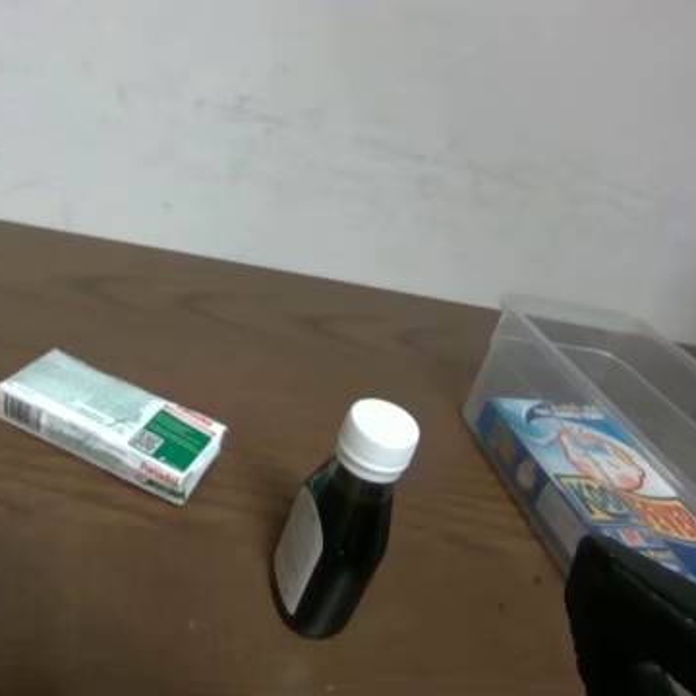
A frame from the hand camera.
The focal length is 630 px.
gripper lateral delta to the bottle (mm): right: 34
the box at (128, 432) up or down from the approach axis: down
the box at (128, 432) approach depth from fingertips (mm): 210
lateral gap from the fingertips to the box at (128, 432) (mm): left: 67
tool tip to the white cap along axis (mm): 133
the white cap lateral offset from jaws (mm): right: 48
